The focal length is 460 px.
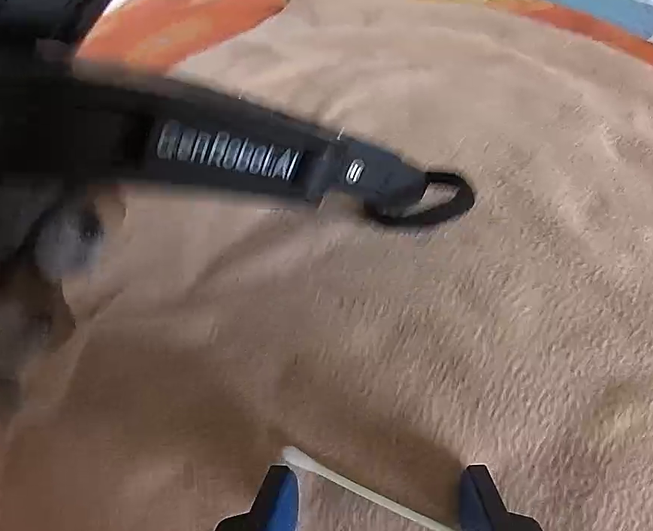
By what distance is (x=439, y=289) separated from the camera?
153mm

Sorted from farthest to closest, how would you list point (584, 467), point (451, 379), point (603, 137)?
point (603, 137) → point (451, 379) → point (584, 467)

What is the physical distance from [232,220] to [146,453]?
0.325ft

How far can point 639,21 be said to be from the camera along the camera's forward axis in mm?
360

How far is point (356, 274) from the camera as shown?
0.537 feet

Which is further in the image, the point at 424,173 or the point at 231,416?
the point at 424,173

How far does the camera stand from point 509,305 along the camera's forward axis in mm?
144

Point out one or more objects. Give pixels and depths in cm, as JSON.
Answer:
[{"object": "white cotton swab", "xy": [373, 495], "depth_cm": 11.8}]

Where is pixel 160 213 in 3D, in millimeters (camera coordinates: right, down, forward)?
(-78, -27, 209)

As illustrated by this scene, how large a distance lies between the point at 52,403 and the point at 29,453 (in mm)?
23

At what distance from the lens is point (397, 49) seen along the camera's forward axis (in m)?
0.258

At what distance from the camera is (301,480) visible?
0.125 meters

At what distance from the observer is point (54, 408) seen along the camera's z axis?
0.160m

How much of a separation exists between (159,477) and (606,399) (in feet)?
0.480

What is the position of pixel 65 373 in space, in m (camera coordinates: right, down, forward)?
(-0.111, 0.039, 0.169)

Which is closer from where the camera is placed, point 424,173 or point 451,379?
point 451,379

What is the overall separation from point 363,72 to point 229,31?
21.0cm

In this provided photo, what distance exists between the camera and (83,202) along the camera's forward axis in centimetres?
10.9
